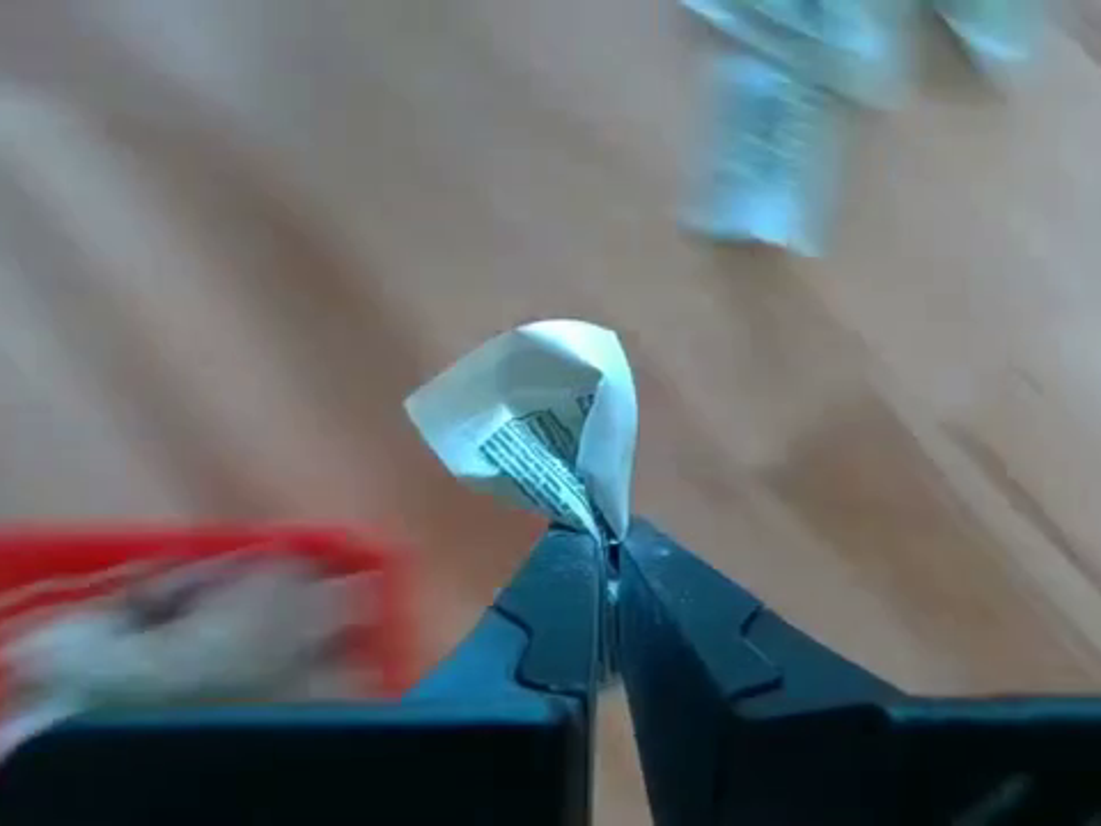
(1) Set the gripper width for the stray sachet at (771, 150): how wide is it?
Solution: 3.3 centimeters
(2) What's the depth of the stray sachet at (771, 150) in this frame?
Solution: 18.7 centimeters
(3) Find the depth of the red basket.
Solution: 17.1 centimeters
